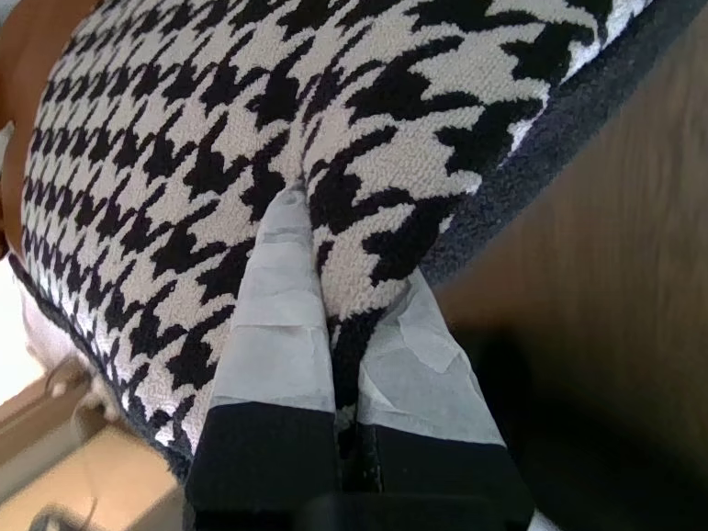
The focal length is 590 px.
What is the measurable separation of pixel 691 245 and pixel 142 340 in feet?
1.69

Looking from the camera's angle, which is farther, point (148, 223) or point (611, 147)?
point (611, 147)

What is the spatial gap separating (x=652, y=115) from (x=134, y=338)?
507 mm

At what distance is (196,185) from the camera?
0.17 meters

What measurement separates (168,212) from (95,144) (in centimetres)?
6.6

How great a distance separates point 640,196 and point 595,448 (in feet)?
0.92

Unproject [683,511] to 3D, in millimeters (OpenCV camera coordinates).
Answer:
(306, 231, 612)

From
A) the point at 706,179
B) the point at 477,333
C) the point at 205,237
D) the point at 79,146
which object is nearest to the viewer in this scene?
the point at 205,237

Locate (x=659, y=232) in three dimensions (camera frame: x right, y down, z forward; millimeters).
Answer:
(263, -29, 556)

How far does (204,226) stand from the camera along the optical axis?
161mm

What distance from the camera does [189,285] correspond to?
0.514 ft

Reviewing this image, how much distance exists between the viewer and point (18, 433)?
145.6 cm

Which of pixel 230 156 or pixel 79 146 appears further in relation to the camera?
pixel 79 146

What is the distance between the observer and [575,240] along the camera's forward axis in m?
0.60

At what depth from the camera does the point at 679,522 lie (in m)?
0.60

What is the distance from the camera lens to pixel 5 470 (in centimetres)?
142.9

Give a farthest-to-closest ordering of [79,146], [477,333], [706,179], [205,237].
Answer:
[477,333], [706,179], [79,146], [205,237]

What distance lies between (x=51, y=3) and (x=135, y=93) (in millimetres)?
142

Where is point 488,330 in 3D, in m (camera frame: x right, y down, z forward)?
(0.148, 0.073, 0.700)

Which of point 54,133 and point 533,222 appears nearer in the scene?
point 54,133

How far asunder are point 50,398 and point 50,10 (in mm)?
1475

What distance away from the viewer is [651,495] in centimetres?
62.5

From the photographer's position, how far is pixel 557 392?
67.7 centimetres
